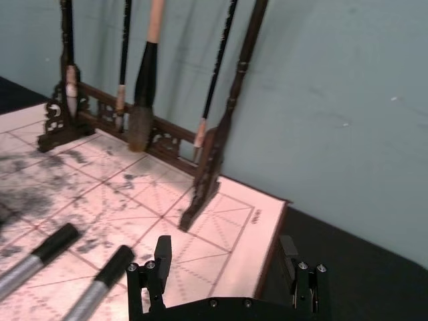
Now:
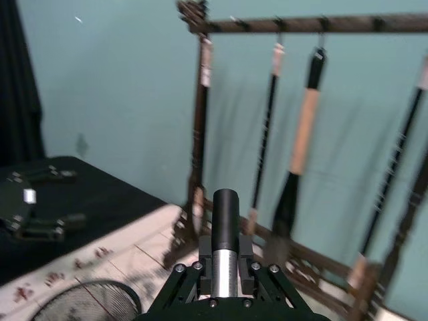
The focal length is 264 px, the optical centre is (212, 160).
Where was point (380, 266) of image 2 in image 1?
[216, 128]
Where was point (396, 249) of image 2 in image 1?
[229, 114]
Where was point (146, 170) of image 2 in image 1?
[26, 64]
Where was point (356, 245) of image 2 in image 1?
hidden
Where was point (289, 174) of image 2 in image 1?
[147, 42]
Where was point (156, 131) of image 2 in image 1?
[33, 14]
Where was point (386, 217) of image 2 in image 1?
[243, 106]
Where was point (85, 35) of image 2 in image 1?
out of view
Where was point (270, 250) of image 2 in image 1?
[132, 120]
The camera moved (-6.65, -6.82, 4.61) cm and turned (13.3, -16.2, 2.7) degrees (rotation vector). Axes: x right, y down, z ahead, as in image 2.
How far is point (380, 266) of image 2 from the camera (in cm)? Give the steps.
Match in image 1: (216, 128)
Lens distortion: small
Corrected for the turn = (216, 128) rotated by (-13.3, 16.2, -2.7) degrees = (293, 188)
Parallax in x = 293 - 380 = -87 px
Pixels from centre = 293 - 212 = 81 px
Depth = (focal length × move right - pixels from centre × move ahead) / parallax = (264 × (-6.65) - 81 × 4.61) / (-87) = (-1755.6 - 373.41) / (-87) = -2129.01 / (-87) = 24.5 cm
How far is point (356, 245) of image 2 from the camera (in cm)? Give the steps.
Match in image 1: hidden, so can't triangulate
Estimated depth ≈ 36.4 cm
